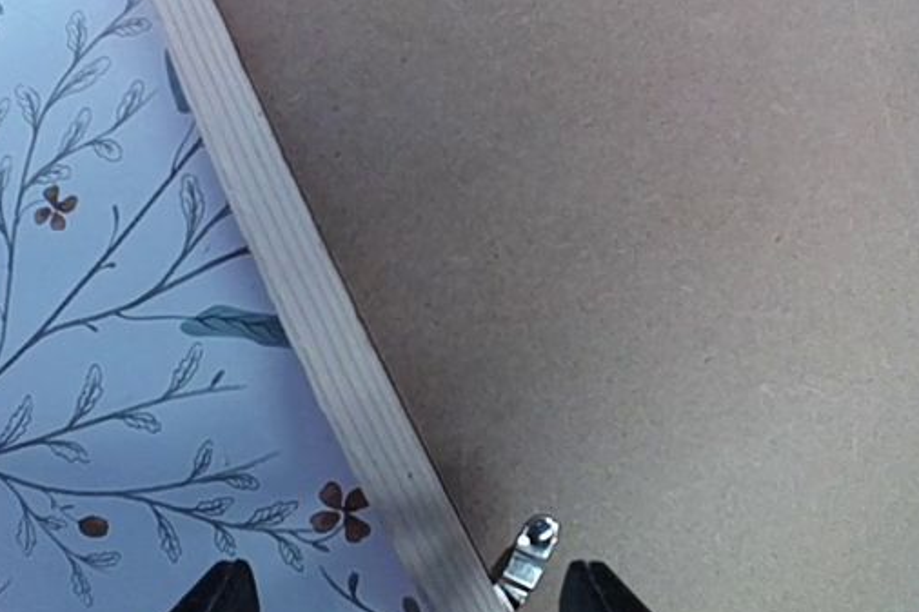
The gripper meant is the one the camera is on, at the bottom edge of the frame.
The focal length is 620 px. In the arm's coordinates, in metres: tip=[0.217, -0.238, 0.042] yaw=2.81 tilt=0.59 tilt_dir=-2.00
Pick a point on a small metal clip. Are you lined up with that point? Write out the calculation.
Small metal clip: pixel (516, 571)
Where the gripper would land: (402, 547)
Gap right in the image ≈ 0.025 m
Gap up in the image ≈ -0.008 m
Image right, in the arm's axes = (cos(yaw), sin(yaw)) = (cos(2.81), sin(2.81)) = (-0.946, 0.326)
Image up, in the arm's axes = (-sin(yaw), cos(yaw)) = (-0.326, -0.946)
Move = gap right * image right + gap up * image up = 0.025 * (-0.946, 0.326) + (-0.008) * (-0.326, -0.946) = (-0.021, 0.016) m
New position = tip + move = (0.217, -0.238) + (-0.021, 0.016) = (0.196, -0.222) m
Length of the move = sqrt((-0.021)^2 + 0.016^2) = 0.026 m
Lined up (within 0.02 m)? 0.026 >= 0.02, so no
